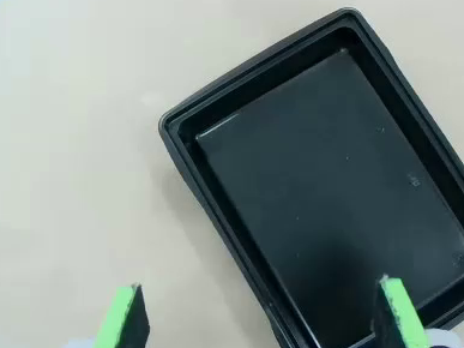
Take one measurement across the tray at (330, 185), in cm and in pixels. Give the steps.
Real size ≈ 13.5 cm
Edge pixels: (236, 262), (443, 138)
Size in the image = √((443 - 236)² + (262 - 138)²) = 241 px
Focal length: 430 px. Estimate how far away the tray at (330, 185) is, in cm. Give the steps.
Depth = focal length · real size / size in the image = 430 · 13.5 / 241 = 24.1 cm
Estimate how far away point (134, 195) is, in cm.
27.6
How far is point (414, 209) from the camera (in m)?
0.251
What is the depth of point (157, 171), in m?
0.277
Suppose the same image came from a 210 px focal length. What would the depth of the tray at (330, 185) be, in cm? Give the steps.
Depth = focal length · real size / size in the image = 210 · 13.5 / 241 = 11.8 cm
